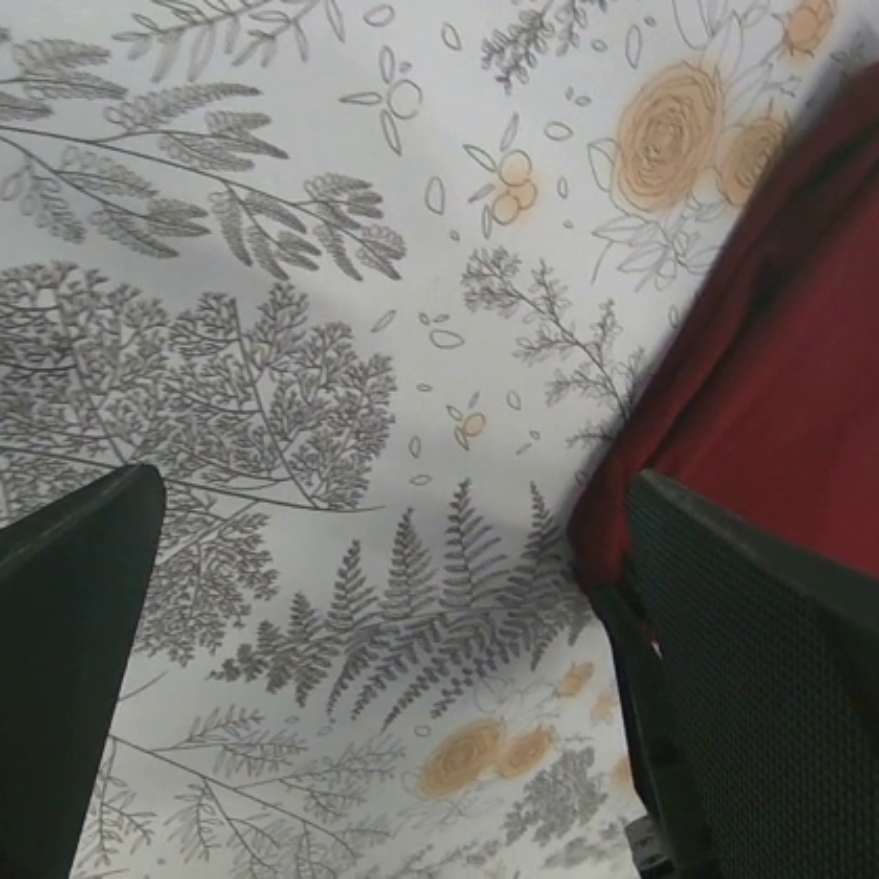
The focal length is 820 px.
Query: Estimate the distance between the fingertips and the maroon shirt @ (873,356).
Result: 22.1 centimeters.
